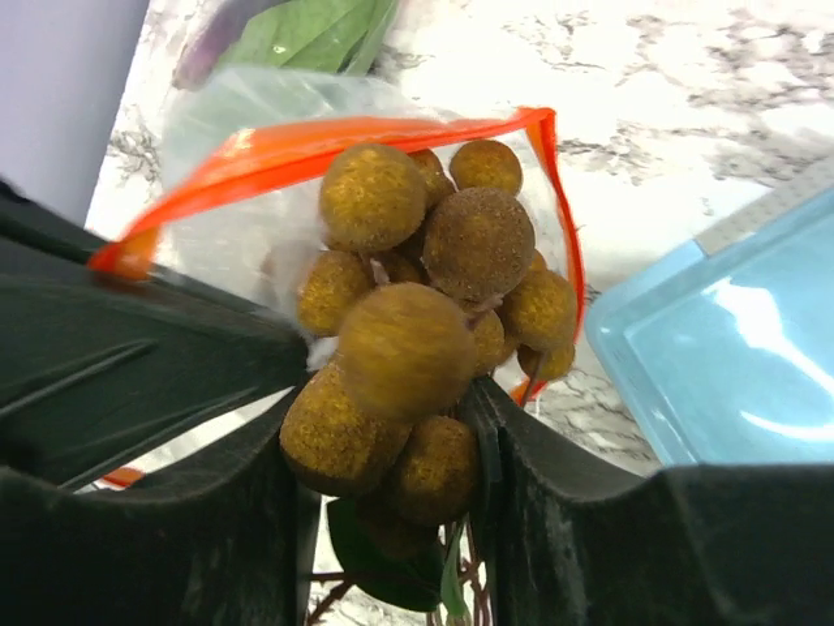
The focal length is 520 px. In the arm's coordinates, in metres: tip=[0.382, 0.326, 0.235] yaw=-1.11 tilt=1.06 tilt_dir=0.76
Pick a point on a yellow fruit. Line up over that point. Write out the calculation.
Yellow fruit: pixel (372, 201)
Spot straight below the gripper: (555, 373)
Offset right in the picture ≈ 0.023 m, after correcting for the viewing angle (in raw pixels, the point is left of the landing spot)
Offset up in the picture ≈ 0.035 m
Picture right, in the arm's axes = (cos(yaw), sin(yaw)) = (cos(-1.11), sin(-1.11)) = (0.445, -0.896)
Picture up, in the arm's axes = (-sin(yaw), cos(yaw)) = (0.896, 0.445)
Move = offset right × picture right + offset up × picture up = 0.023 × (0.445, -0.896) + 0.035 × (0.896, 0.445) = (0.042, -0.005) m
Goal = tip + move = (0.382, 0.326) + (0.042, -0.005) = (0.424, 0.321) m
Distance to move = √(0.042² + (-0.005)²) = 0.042 m
Lined up before the move (within 0.02 m)? 0.042 ≥ 0.02, so no
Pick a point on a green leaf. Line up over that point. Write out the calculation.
Green leaf: pixel (407, 586)
Spot straight below the gripper: (555, 373)
Offset right in the picture ≈ 0.012 m, after correcting for the viewing angle (in raw pixels, the point is left of the landing spot)
Offset up in the picture ≈ -0.051 m
Picture right, in the arm's axes = (cos(yaw), sin(yaw)) = (cos(-1.11), sin(-1.11)) = (0.445, -0.896)
Picture up, in the arm's axes = (-sin(yaw), cos(yaw)) = (0.896, 0.445)
Move = offset right × picture right + offset up × picture up = 0.012 × (0.445, -0.896) + (-0.051) × (0.896, 0.445) = (-0.040, -0.033) m
Goal = tip + move = (0.382, 0.326) + (-0.040, -0.033) = (0.342, 0.293) m
Distance to move = √((-0.040)² + (-0.033)²) = 0.052 m
Lined up before the move (within 0.02 m)? 0.052 ≥ 0.02, so no
